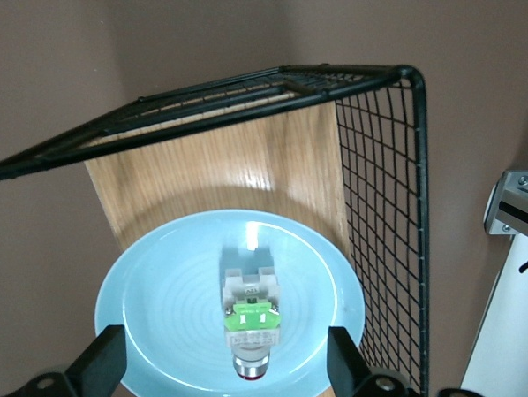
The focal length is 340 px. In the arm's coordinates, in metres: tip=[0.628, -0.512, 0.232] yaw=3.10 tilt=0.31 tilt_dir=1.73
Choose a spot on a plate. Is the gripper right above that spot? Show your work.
Plate: pixel (158, 309)
Going straight down, the gripper lands at: (225, 273)
Offset right in the picture ~ -0.050 m
Offset up in the picture ~ -0.037 m
Picture right, in the arm's axes = (cos(yaw), sin(yaw)) = (cos(3.10), sin(3.10)) = (-0.999, 0.042)
Picture up, in the arm's axes = (-sin(yaw), cos(yaw)) = (-0.042, -0.999)
Move = offset right * picture right + offset up * picture up = -0.050 * (-0.999, 0.042) + (-0.037) * (-0.042, -0.999) = (0.052, 0.035) m
Goal = tip + move = (0.628, -0.512) + (0.052, 0.035) = (0.680, -0.477) m
Length of the move = sqrt(0.052**2 + 0.035**2) = 0.063 m
Lined up (within 0.02 m)? 0.063 >= 0.02, so no
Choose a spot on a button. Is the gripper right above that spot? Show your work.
Button: pixel (250, 315)
Going straight down, the gripper lands at: (225, 273)
Offset right in the picture ~ 0.015 m
Offset up in the picture ~ -0.021 m
Picture right, in the arm's axes = (cos(yaw), sin(yaw)) = (cos(3.10), sin(3.10)) = (-0.999, 0.042)
Picture up, in the arm's axes = (-sin(yaw), cos(yaw)) = (-0.042, -0.999)
Move = offset right * picture right + offset up * picture up = 0.015 * (-0.999, 0.042) + (-0.021) * (-0.042, -0.999) = (-0.014, 0.022) m
Goal = tip + move = (0.628, -0.512) + (-0.014, 0.022) = (0.614, -0.490) m
Length of the move = sqrt((-0.014)**2 + 0.022**2) = 0.026 m
Lined up (within 0.02 m)? 0.026 >= 0.02, so no
